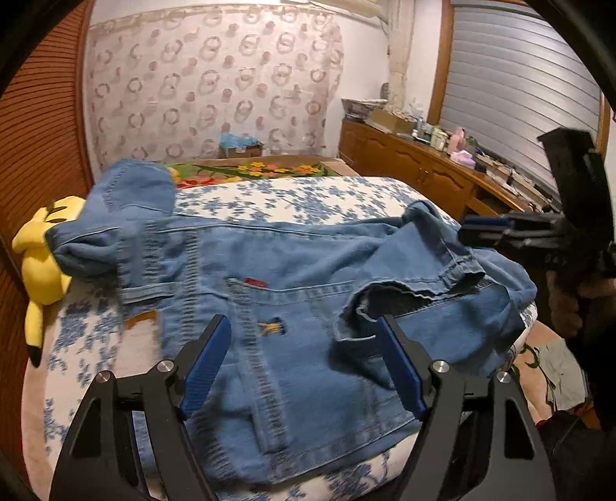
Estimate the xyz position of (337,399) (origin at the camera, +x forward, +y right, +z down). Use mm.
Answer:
(127, 22, 87)

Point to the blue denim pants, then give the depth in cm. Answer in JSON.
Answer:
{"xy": [293, 278], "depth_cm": 19.9}

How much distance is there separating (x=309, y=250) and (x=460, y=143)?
1.644 metres

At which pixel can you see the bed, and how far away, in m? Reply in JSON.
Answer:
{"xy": [308, 200], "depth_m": 0.387}

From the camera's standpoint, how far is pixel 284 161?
137.4cm

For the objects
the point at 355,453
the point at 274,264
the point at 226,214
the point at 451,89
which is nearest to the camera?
the point at 355,453

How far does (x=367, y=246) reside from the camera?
0.244m

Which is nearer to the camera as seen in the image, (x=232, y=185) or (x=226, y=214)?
(x=226, y=214)

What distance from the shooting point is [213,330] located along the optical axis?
0.096 m

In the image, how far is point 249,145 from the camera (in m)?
1.700

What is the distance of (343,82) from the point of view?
173.9cm

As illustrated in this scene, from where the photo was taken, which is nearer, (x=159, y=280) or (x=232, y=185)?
(x=159, y=280)

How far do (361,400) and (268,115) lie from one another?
2.108 meters

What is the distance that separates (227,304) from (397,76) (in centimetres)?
231.2

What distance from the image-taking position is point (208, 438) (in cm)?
9.6

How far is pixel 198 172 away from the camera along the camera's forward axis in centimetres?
112.3

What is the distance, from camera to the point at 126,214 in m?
0.215

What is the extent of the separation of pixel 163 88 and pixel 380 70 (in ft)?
6.505

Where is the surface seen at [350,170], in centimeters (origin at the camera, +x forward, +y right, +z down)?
(143.0, 31.0, -56.0)

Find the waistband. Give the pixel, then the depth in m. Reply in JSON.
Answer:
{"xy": [154, 270], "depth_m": 0.161}

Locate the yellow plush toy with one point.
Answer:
(42,266)
